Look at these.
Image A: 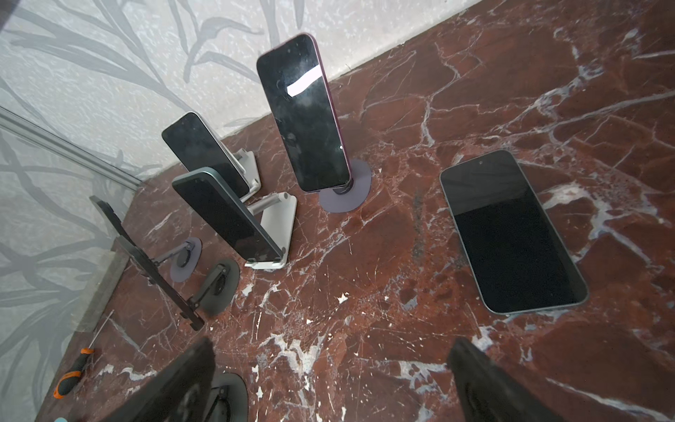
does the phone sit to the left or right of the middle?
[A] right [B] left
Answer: A
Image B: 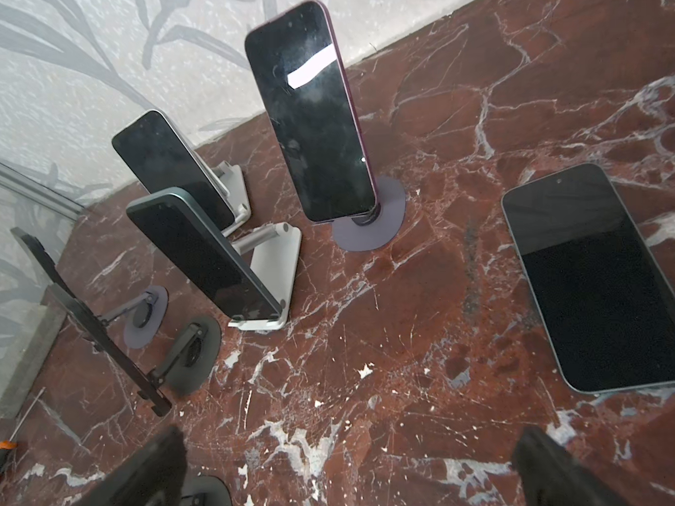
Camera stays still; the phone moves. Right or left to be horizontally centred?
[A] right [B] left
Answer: B
